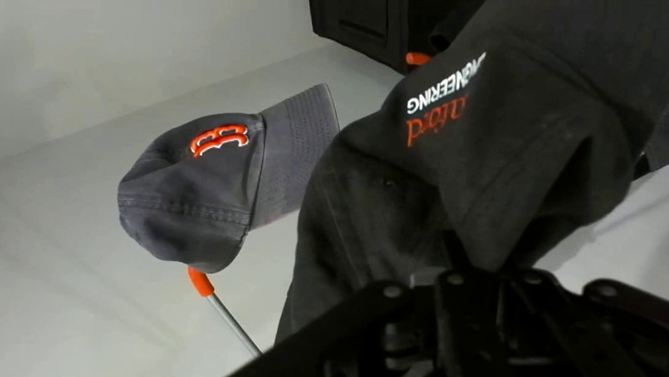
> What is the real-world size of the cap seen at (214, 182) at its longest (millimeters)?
209 mm
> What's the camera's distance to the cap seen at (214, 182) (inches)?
15.1 in
